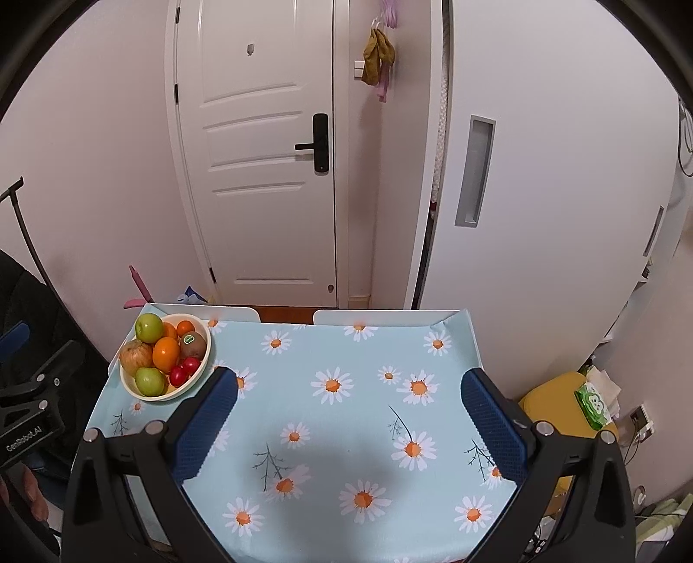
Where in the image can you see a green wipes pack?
[594,405]

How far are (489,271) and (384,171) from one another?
0.546 meters

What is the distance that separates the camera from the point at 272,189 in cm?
115.8

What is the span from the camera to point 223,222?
126.2 cm

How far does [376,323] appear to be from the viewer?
48.0 centimetres

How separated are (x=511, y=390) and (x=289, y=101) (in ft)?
4.872

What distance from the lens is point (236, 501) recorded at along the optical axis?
239mm

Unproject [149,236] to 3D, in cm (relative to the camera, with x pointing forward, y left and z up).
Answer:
(93.5, 89.0, 26.5)

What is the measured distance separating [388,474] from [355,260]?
1.204m

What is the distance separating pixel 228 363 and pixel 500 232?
1.809 feet

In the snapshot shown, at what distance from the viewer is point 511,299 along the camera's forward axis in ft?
1.791

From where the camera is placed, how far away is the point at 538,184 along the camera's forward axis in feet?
1.211

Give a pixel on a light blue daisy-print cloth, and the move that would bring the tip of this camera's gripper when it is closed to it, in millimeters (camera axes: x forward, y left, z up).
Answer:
(347, 433), offset (199, 1, -152)

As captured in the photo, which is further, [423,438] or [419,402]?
[419,402]

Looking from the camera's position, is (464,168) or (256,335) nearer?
(464,168)

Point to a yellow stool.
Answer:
(550, 403)

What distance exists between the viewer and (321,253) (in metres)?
1.386

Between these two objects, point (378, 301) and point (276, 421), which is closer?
point (276, 421)

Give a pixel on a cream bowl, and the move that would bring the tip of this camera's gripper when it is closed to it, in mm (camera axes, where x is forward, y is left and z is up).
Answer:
[206, 353], offset (254, 231, -58)

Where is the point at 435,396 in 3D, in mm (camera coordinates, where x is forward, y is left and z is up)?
(369, -133, -154)

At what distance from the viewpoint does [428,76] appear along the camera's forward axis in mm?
286
